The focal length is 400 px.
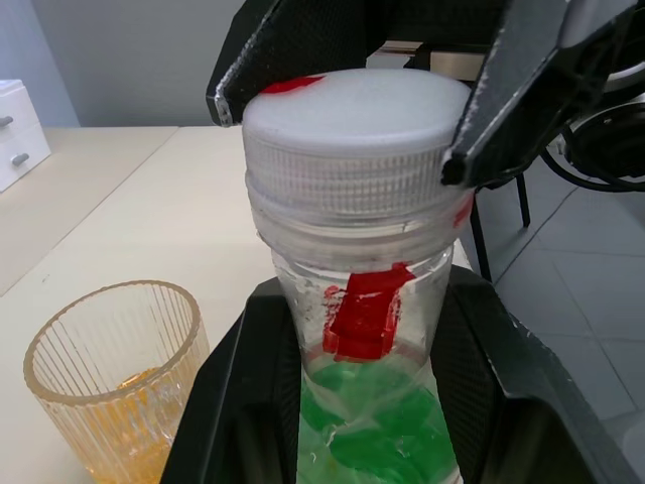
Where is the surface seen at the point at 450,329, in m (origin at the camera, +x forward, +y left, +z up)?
(0.071, -0.023, -0.016)

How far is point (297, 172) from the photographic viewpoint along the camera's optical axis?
54mm

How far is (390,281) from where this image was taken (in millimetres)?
60

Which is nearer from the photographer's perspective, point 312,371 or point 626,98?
point 312,371

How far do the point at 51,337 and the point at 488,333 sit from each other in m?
0.187

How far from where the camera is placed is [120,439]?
0.161 m

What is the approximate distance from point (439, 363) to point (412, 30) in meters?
0.081

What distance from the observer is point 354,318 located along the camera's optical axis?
63 millimetres

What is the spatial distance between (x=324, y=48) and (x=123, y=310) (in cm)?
17.2

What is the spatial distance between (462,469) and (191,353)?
0.420 feet

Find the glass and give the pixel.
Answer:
[117, 372]

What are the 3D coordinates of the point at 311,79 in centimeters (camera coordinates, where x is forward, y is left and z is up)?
(6.3, 0.2, 2.6)

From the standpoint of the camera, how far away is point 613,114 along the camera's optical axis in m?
0.229

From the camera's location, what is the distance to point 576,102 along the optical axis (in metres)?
0.064

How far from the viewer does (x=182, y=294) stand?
19.8cm

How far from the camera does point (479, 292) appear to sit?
70 millimetres

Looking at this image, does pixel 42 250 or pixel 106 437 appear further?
pixel 42 250

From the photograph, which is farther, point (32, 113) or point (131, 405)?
point (32, 113)
